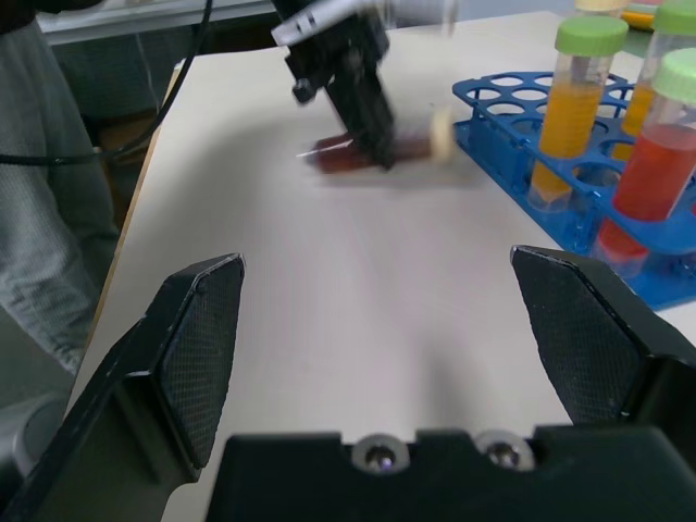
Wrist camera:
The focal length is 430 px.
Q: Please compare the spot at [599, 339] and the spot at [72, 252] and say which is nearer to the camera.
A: The spot at [599, 339]
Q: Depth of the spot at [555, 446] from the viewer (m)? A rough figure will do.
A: 0.05 m
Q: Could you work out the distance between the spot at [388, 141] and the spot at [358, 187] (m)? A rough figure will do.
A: 0.04 m
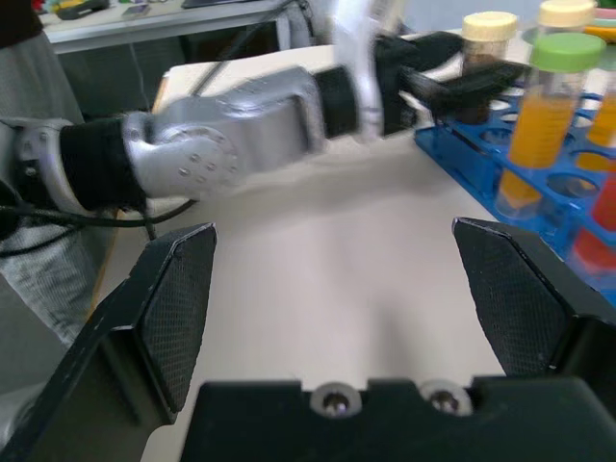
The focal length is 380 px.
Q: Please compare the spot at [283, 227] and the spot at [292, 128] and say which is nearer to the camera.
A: The spot at [292, 128]
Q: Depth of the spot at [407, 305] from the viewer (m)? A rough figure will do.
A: 0.23 m
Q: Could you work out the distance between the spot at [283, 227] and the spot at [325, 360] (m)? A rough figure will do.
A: 0.12 m
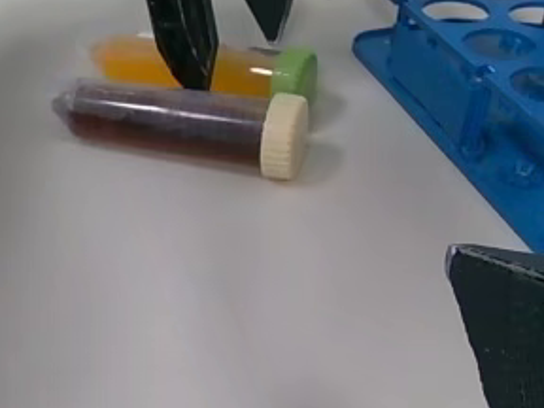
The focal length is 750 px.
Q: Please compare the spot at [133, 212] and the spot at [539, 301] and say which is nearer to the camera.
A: The spot at [539, 301]
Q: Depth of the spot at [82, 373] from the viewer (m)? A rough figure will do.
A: 0.23 m
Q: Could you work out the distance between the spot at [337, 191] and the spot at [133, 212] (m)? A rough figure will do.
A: 0.08 m
